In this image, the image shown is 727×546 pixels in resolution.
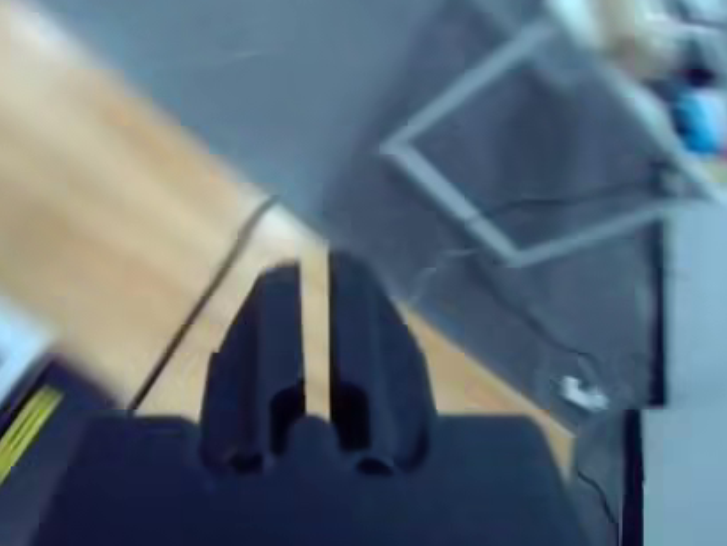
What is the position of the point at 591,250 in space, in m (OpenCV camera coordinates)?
(1.103, -0.105, 2.700)

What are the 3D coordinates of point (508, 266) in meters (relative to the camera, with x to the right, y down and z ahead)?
(0.582, -0.023, 2.212)

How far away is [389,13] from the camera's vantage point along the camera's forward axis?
2.27 m

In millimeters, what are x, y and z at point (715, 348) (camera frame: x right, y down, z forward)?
(1560, 339, 2493)

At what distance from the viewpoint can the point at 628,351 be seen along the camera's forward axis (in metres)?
2.62

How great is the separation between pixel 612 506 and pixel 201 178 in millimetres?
2227

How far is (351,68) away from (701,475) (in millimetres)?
2102

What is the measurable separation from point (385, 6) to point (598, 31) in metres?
1.10

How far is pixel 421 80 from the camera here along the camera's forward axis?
2.25m

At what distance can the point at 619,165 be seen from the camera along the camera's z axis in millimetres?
3213

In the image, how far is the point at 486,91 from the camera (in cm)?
257.4

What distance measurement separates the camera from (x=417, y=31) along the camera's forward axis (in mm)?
2360

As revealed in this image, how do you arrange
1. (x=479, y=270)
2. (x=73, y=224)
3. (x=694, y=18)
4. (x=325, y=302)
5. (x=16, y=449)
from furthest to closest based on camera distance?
1. (x=479, y=270)
2. (x=694, y=18)
3. (x=325, y=302)
4. (x=73, y=224)
5. (x=16, y=449)

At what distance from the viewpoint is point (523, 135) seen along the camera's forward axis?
2.65 meters

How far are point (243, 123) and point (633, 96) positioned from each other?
3.565ft

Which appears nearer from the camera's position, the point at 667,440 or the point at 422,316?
the point at 422,316

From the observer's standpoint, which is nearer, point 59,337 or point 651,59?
point 59,337

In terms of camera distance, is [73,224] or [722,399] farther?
[722,399]

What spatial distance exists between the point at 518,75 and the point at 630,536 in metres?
2.18

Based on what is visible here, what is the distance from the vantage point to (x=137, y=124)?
55.7 cm

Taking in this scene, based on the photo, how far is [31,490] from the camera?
0.26 meters

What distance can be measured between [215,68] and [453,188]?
969 mm

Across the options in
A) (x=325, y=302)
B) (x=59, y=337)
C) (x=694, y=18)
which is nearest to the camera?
(x=59, y=337)
